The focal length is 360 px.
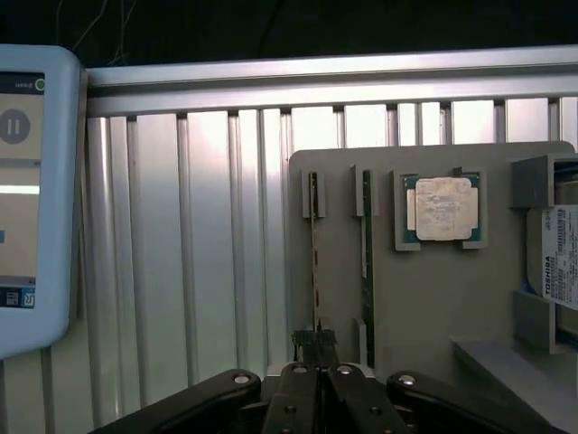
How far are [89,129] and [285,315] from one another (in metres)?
0.209

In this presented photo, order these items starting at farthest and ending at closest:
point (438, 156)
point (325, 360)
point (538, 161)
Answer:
point (438, 156) > point (538, 161) > point (325, 360)

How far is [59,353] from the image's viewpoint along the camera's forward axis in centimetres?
28.2

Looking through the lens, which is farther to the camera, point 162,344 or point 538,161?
point 162,344

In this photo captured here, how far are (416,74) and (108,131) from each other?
0.241 metres

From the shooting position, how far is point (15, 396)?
0.935ft

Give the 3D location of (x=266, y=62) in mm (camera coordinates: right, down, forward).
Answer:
(-16, -120, 269)

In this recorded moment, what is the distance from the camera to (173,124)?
0.897ft

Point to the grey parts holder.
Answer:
(424,297)

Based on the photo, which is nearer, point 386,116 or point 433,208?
point 433,208

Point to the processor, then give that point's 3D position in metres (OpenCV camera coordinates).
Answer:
(442, 208), at (0.107, -0.009, 0.246)

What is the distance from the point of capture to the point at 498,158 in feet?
0.845

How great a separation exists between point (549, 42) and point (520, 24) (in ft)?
0.329

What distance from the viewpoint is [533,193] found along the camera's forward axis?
233 millimetres

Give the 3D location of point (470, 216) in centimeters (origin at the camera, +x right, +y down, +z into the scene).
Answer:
(12.7, -0.3, 24.6)

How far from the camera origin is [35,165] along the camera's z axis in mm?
246

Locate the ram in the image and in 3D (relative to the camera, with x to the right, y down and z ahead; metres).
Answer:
(313, 254), at (0.019, 0.024, 0.260)

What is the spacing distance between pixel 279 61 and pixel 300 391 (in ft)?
0.796

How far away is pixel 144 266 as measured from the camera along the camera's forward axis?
27.7cm

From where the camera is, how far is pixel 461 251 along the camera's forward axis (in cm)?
25.9
